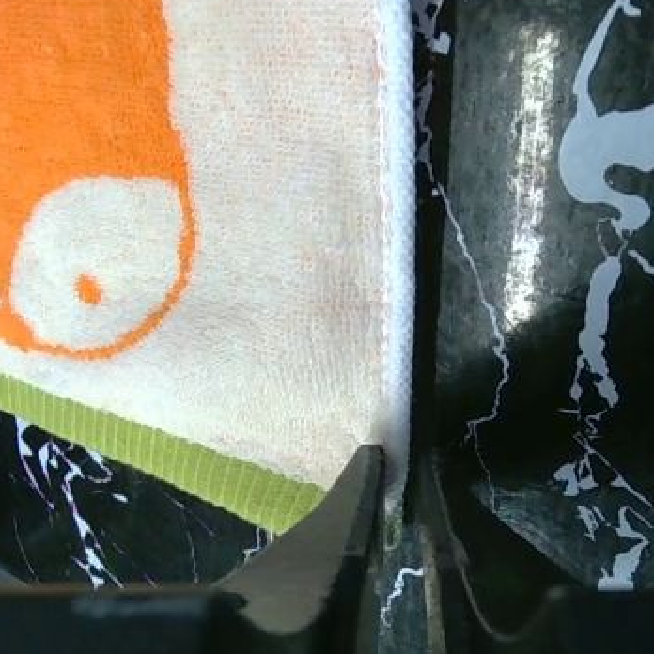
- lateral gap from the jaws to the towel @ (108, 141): left: 6 centimeters
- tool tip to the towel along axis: 5 centimeters
